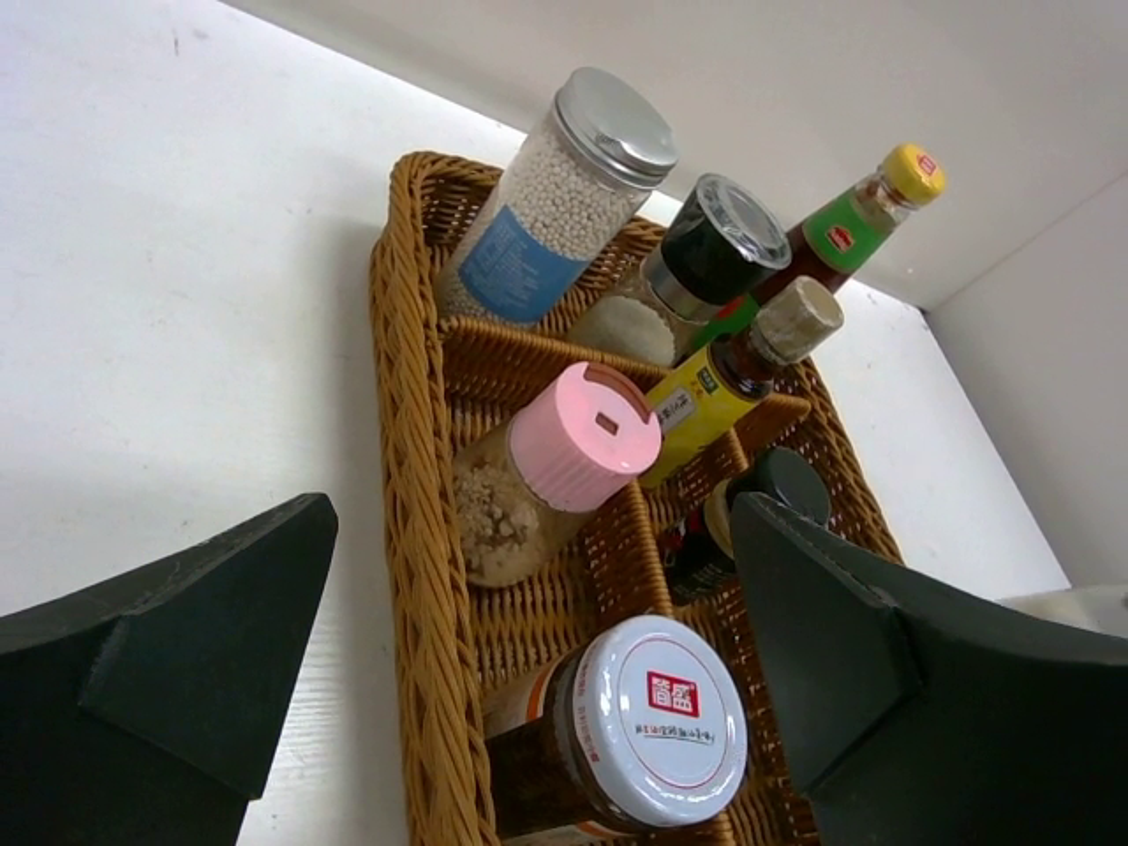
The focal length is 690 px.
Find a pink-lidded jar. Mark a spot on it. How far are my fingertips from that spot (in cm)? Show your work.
Where the fingertips would meet: at (529, 509), depth ≈ 14.9 cm
Pink-lidded jar: at (531, 483), depth ≈ 25.2 cm
Ahead = object depth − fingertip depth = 25.2 − 14.9 = 10.3 cm
Right of the fingertips ≈ -0.3 cm
Down from the fingertips ≈ 0.2 cm
Total distance = √(ahead² + right² + down²) = √(10.3² + (-0.3)² + 0.2²) = 10.3 cm
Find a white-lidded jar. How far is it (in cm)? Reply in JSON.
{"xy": [601, 150], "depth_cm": 27.7}
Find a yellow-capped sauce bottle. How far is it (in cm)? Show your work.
Location: (723, 379)
Opposite edges: (701, 347), (752, 407)
Apparent size = √((752 − 701)² + (407 − 347)²) = 79 px
Actual size ≈ 3.7 cm
Depth = focal length × actual size / apparent size = 690 × 3.7 / 79 = 32.3 cm
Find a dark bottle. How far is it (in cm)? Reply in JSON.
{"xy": [848, 230], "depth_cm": 37.0}
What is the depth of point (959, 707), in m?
0.064
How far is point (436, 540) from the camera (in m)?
0.248
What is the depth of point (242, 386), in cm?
30.8
